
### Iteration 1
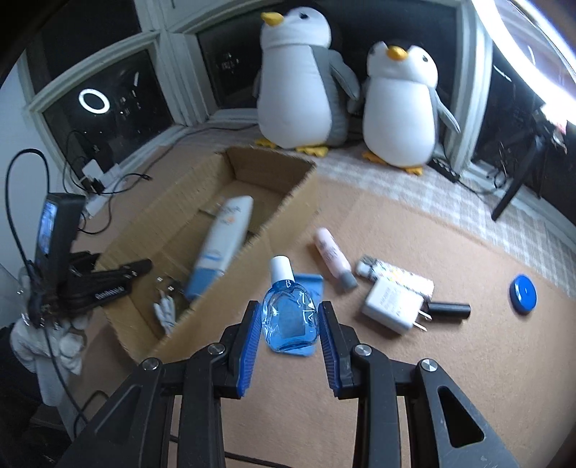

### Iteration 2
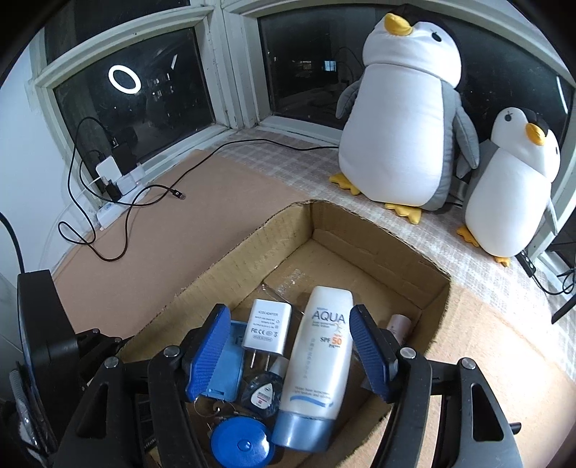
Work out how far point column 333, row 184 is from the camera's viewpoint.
From where the picture was taken, point column 333, row 184 is about 338 millimeters away.
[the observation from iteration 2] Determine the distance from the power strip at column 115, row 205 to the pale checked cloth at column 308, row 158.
Straight-line distance, the power strip at column 115, row 205 to the pale checked cloth at column 308, row 158: 398 millimeters.
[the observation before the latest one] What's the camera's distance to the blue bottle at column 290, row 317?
The camera sees the blue bottle at column 290, row 317 at a depth of 111 millimeters.
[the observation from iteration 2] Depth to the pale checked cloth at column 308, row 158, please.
Along the camera's viewing axis, the pale checked cloth at column 308, row 158 is 394 millimeters out.
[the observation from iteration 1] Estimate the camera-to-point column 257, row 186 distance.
Point column 257, row 186 is at a depth of 316 millimeters.
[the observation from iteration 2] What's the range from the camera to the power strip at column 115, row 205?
The distance from the camera to the power strip at column 115, row 205 is 338 millimeters.
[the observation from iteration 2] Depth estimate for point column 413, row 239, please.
Relative to the camera, point column 413, row 239 sits at a depth of 257 millimeters.
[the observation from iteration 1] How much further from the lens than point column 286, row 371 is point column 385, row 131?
Along the optical axis, point column 385, row 131 is offset behind point column 286, row 371 by 97 millimeters.
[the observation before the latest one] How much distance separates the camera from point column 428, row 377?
Looking through the camera, point column 428, row 377 is about 57 millimeters away.
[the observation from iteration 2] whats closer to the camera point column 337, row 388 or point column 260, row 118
Comparing point column 337, row 388 with point column 260, row 118, the nearer to the camera is point column 337, row 388.
